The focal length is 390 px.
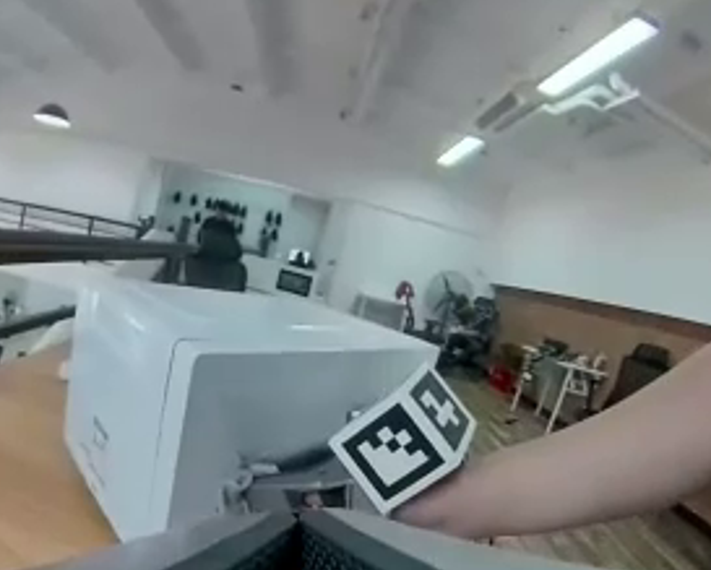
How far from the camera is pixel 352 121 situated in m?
5.620

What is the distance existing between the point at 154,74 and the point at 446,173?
4.615 m

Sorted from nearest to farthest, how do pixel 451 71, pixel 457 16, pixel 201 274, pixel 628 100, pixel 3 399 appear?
pixel 3 399 < pixel 201 274 < pixel 628 100 < pixel 457 16 < pixel 451 71

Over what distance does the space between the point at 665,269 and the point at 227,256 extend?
3738 mm

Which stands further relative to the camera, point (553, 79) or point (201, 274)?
point (553, 79)

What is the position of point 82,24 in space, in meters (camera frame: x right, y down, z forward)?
(-3.433, -3.518, 3.944)

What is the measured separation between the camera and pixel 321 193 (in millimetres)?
5591

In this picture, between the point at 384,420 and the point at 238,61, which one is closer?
the point at 384,420

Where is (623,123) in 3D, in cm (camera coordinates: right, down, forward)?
(273.3, -164.2, 357.5)

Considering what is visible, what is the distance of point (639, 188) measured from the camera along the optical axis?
12.175 feet

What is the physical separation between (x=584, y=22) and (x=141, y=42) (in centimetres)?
518.5

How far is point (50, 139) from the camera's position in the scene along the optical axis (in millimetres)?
4876

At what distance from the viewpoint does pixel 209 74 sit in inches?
207.37

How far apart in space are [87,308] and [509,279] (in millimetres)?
5645

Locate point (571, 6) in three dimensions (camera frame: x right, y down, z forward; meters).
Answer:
(1.727, -2.168, 2.622)

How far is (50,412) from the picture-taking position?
526mm

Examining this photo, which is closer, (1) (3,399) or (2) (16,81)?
(1) (3,399)

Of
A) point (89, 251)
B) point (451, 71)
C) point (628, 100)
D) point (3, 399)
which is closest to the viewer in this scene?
point (3, 399)

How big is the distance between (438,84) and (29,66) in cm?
616.4

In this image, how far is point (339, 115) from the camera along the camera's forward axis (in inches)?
220.41

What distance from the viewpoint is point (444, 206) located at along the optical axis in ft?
19.134

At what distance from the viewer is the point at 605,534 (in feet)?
6.757

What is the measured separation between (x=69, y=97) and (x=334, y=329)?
6.804m
